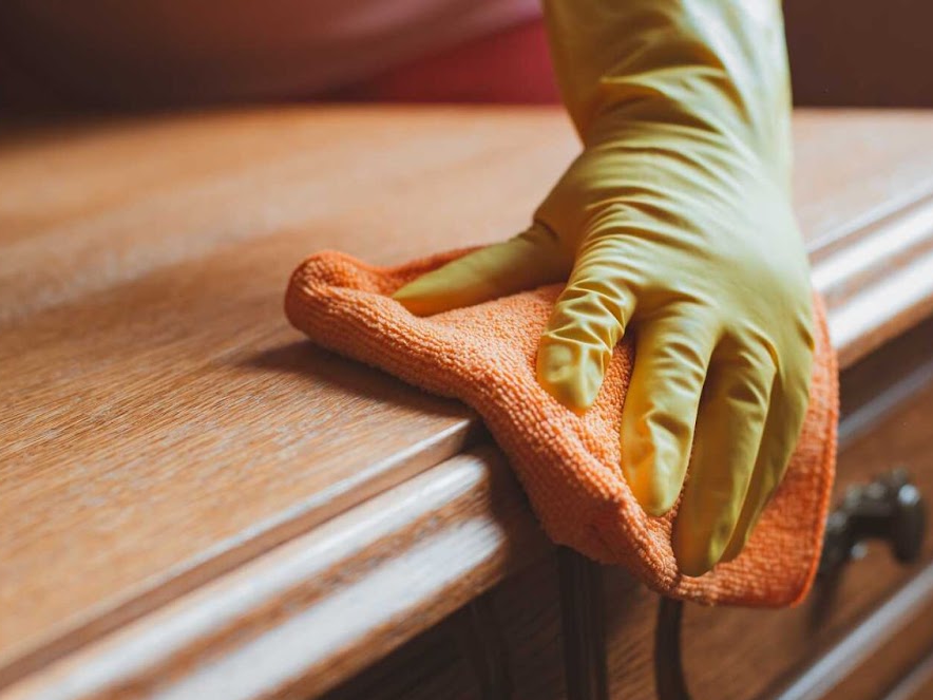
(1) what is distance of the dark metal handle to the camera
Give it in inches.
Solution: 39.2
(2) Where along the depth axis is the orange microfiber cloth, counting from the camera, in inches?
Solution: 29.4
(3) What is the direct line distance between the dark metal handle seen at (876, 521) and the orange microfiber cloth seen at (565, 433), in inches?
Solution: 11.3
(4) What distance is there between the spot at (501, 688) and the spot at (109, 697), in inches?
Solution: 8.6
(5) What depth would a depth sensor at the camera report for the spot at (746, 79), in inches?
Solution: 36.2
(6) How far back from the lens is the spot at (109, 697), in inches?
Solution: 24.8
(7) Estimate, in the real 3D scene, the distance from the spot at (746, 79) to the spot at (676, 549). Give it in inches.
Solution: 9.0
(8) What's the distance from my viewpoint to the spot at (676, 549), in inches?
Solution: 31.0
